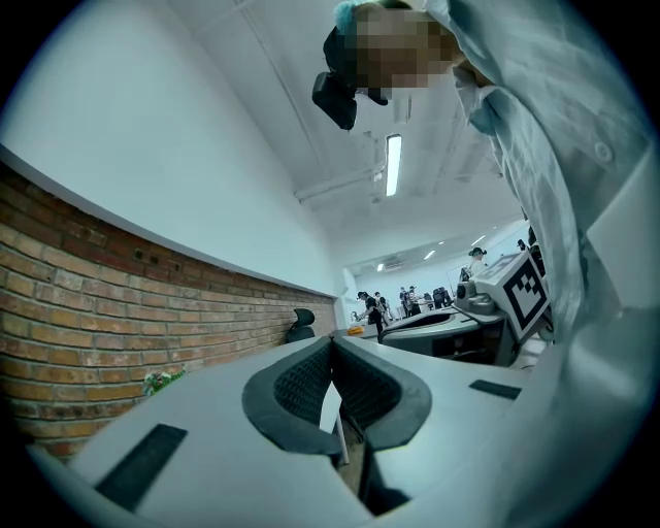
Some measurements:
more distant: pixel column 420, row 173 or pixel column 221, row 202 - pixel column 420, row 173
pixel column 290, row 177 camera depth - 2.18 metres
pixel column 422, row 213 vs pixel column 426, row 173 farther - pixel column 422, row 213
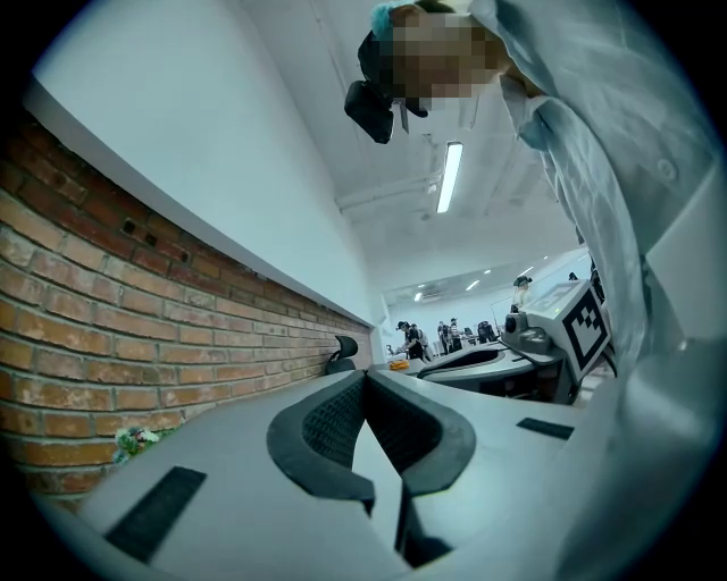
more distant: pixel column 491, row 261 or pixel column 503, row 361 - pixel column 491, row 261
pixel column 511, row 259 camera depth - 3.00 metres
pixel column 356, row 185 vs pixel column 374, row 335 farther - pixel column 374, row 335
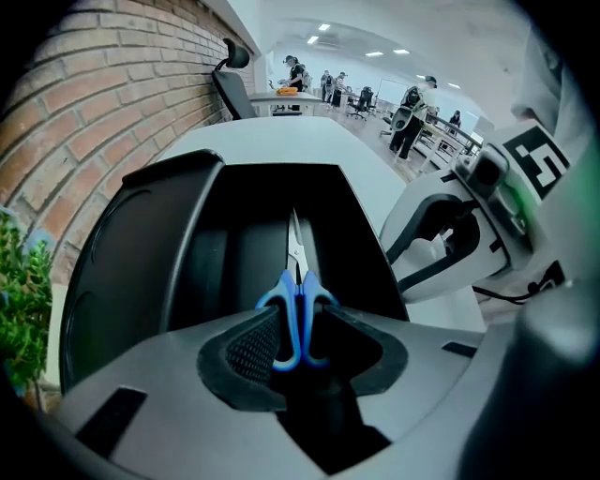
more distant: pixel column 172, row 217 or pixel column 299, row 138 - pixel column 299, row 138
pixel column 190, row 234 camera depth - 0.08 metres
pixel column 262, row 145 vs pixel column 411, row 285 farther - pixel column 262, row 145
